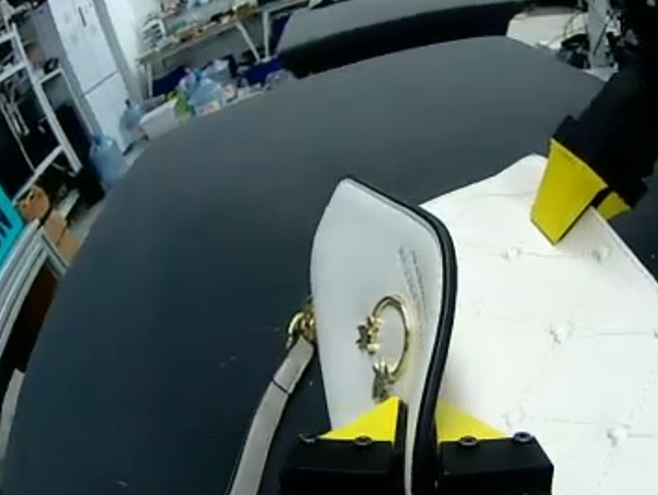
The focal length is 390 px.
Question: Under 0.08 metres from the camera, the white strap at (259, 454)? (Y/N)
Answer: N

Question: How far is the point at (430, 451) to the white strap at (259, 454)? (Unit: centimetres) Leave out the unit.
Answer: 11.3

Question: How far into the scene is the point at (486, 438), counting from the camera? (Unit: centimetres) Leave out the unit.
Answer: 8.3

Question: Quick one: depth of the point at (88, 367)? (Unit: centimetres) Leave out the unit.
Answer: 27.4

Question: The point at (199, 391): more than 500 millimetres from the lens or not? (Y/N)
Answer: N

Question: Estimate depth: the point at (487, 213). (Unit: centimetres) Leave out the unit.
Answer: 17.5

